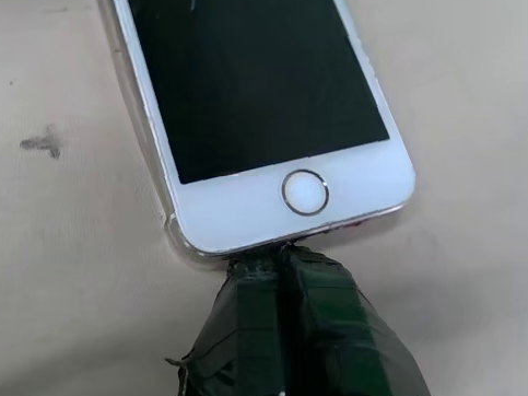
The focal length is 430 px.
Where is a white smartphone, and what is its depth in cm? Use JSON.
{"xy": [268, 135], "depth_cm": 9.1}
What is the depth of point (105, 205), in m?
0.087
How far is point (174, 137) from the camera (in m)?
0.086
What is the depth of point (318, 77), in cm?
9.8
